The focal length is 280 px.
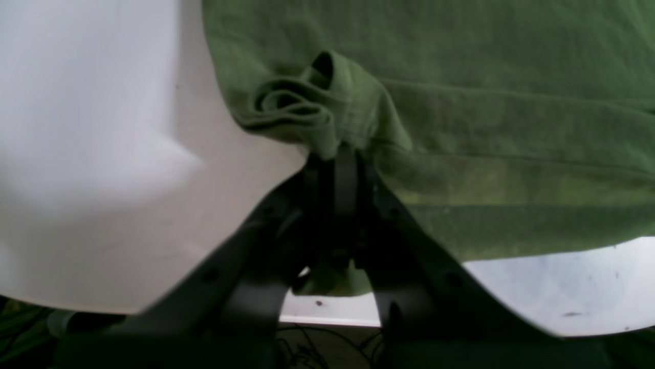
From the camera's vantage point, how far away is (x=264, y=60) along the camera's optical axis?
117 millimetres

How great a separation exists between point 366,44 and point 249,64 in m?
0.050

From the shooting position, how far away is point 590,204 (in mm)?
117

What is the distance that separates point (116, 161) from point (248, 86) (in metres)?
0.076

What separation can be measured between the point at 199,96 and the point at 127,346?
0.115 meters

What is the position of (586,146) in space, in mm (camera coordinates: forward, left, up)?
(113, -105, 17)

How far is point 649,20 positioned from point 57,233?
0.963ft

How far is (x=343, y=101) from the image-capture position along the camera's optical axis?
0.112 metres

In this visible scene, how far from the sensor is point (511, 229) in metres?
0.116

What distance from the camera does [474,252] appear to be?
0.115 meters

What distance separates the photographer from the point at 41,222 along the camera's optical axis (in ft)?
0.442

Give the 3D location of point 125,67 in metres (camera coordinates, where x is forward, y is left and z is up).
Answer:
(0.130, 0.098, 0.057)

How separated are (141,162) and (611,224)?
21.5 centimetres

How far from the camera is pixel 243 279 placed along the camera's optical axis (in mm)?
62

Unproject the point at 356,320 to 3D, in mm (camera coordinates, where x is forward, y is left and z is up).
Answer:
(120, -10, -57)

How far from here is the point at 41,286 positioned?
0.135 m

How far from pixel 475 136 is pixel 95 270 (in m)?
0.186

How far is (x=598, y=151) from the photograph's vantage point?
11.2 centimetres
